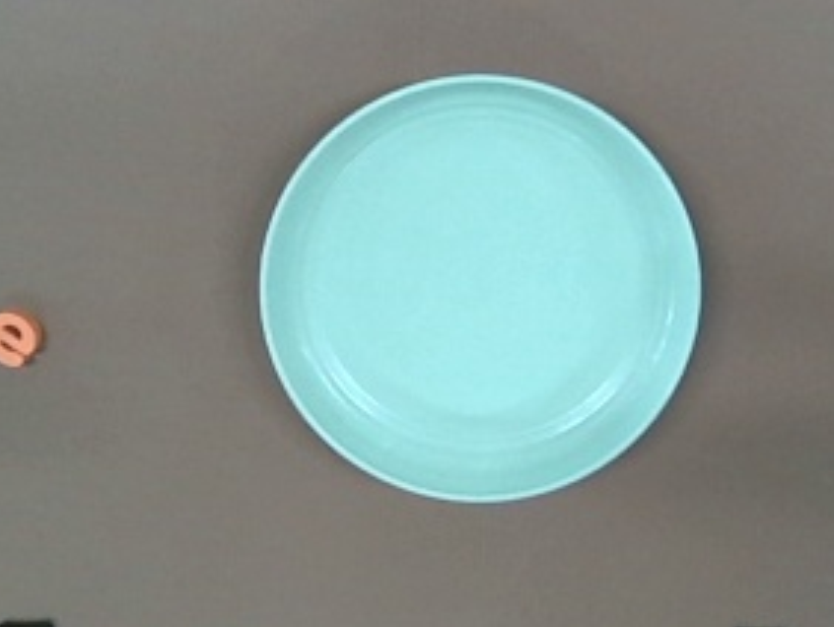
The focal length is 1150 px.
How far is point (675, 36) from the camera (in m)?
0.514
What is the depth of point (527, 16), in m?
0.513
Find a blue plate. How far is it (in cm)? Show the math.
Location: (483, 276)
Endpoints: (261, 288), (699, 288)
Size in the image = 699 − 261 = 438 px
Actual size ≈ 19.8 cm
Depth = focal length × actual size ÷ size in the image = 1150 × 19.8 ÷ 438 = 52.0 cm
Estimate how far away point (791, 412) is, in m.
0.550
